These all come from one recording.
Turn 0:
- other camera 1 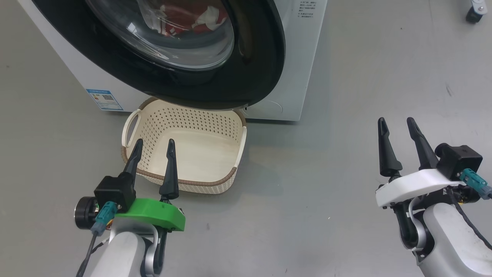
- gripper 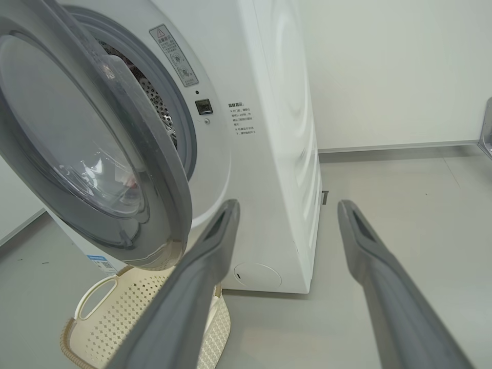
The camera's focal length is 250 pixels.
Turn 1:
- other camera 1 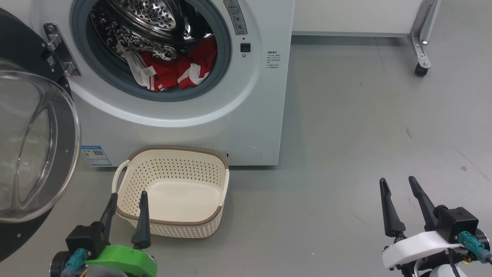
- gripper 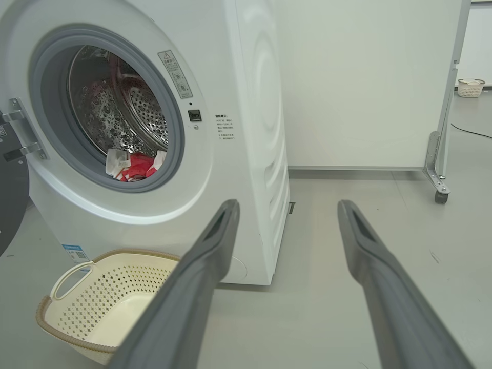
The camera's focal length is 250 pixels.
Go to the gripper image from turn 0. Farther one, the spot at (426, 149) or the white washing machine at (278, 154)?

The spot at (426, 149).

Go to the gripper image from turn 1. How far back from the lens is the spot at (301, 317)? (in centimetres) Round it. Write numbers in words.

Fifty-five centimetres.

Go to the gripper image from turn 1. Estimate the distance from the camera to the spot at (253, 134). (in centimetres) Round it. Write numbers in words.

Forty-six centimetres.

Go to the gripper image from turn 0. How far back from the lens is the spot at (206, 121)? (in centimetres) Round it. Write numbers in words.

Thirty-six centimetres.

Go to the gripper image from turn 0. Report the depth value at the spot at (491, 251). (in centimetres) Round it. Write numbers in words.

Fifty centimetres.

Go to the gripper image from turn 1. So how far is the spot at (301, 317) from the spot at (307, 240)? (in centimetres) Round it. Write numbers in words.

Twenty-five centimetres.

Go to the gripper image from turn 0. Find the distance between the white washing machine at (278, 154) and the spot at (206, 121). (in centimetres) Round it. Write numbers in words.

Eleven centimetres.

